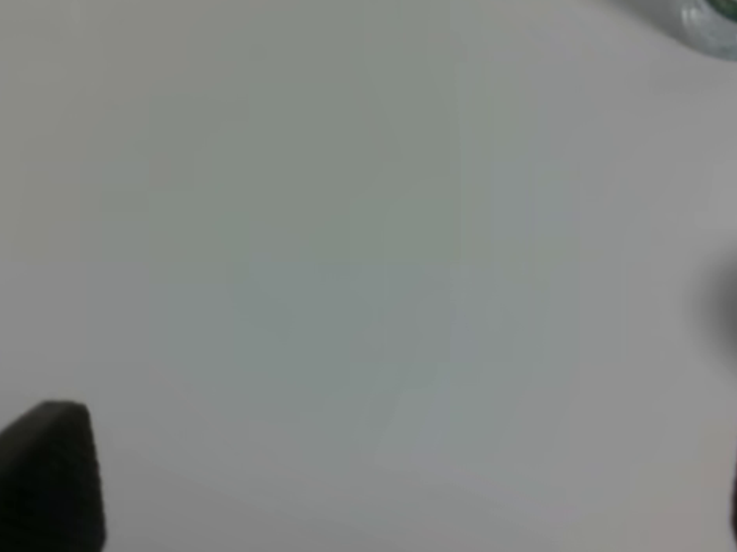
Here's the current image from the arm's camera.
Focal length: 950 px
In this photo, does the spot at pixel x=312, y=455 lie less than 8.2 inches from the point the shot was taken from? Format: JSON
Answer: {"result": false}
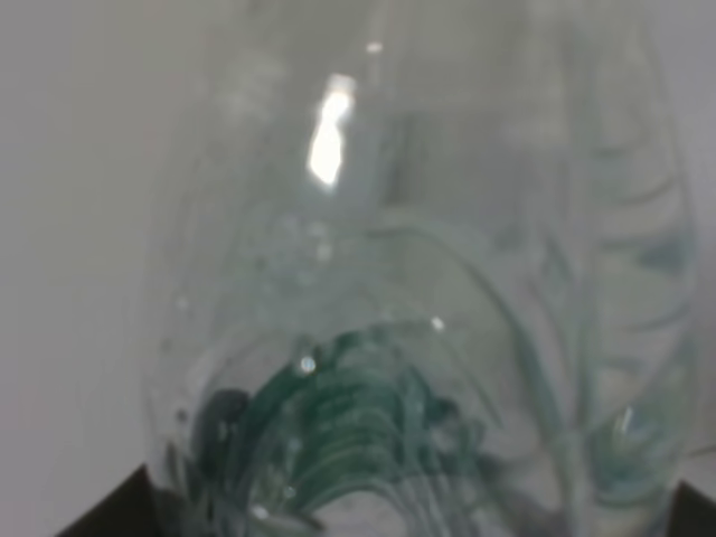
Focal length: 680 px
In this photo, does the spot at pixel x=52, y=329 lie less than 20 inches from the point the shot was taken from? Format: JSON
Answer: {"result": true}
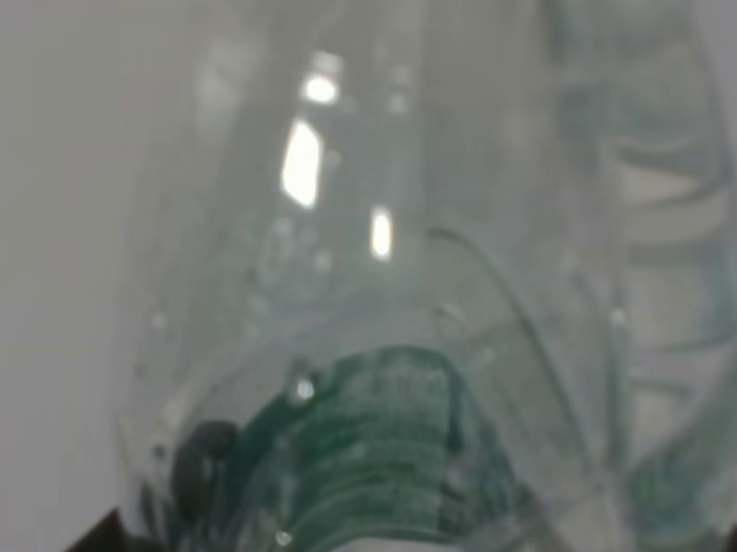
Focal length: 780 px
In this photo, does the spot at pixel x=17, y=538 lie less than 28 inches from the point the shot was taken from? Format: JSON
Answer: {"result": true}
